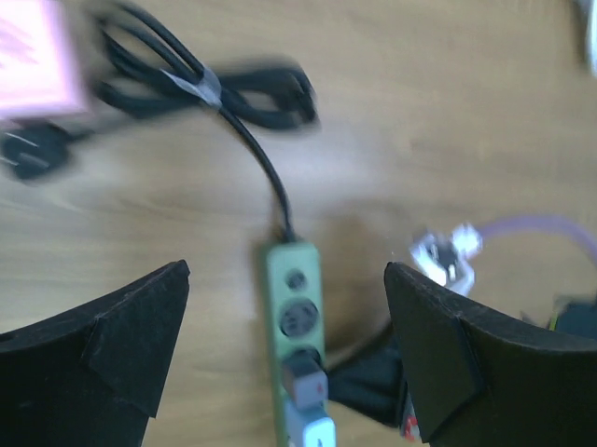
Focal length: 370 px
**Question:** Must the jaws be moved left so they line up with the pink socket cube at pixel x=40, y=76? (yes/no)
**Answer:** Yes.

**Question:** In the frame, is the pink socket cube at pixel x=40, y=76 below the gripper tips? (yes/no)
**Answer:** No.

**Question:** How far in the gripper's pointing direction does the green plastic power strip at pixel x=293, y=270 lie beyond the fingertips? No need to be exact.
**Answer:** 8 cm.

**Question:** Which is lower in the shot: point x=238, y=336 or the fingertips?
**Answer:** Point x=238, y=336.

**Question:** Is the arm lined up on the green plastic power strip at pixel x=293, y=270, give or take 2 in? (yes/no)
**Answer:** No.

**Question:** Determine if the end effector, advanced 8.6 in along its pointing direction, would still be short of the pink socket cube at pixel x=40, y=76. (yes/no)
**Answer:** No.

